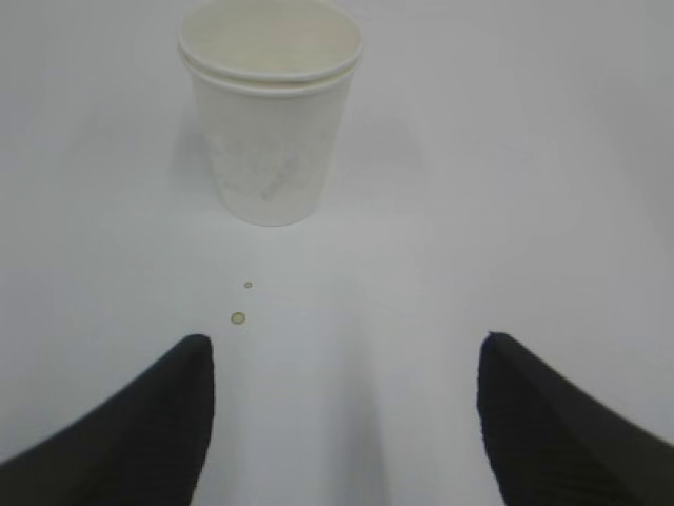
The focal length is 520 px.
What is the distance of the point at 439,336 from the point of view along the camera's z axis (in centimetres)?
22.0

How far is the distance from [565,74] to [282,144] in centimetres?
26.8

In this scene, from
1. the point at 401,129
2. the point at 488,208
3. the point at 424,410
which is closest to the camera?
the point at 424,410

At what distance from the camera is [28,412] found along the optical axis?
0.182 metres

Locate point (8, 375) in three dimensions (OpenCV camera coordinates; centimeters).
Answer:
(-11.9, 5.1, 19.0)

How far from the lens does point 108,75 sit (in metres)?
0.325

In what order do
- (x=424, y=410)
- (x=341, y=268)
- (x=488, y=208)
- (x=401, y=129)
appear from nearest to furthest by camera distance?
(x=424, y=410), (x=341, y=268), (x=488, y=208), (x=401, y=129)

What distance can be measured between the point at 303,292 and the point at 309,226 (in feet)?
0.135

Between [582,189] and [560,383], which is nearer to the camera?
[560,383]

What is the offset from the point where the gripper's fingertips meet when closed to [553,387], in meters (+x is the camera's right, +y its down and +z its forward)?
(0.036, -0.005, -0.028)

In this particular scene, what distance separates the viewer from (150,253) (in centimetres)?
23.5

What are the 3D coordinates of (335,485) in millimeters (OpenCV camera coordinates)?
(-1, 84, 176)

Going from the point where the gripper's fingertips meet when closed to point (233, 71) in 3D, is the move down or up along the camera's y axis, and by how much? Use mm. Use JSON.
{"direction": "up", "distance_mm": 91}

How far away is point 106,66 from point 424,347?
26.4cm

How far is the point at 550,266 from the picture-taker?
254 millimetres

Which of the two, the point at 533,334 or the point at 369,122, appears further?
the point at 369,122

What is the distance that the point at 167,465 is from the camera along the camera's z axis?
92 mm

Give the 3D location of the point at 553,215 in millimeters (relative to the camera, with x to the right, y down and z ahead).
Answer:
(116, -11, 280)

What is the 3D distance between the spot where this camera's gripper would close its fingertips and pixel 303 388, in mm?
84

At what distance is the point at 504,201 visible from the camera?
11.15 inches

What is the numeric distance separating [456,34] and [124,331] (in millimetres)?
335

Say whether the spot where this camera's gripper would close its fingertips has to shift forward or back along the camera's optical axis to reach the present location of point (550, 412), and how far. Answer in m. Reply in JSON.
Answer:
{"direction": "back", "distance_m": 0.036}

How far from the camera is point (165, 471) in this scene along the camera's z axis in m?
0.091

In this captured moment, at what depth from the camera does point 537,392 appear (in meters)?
0.090

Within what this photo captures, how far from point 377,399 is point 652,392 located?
11.3cm

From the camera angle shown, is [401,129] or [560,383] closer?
[560,383]

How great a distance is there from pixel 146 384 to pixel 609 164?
0.305 m
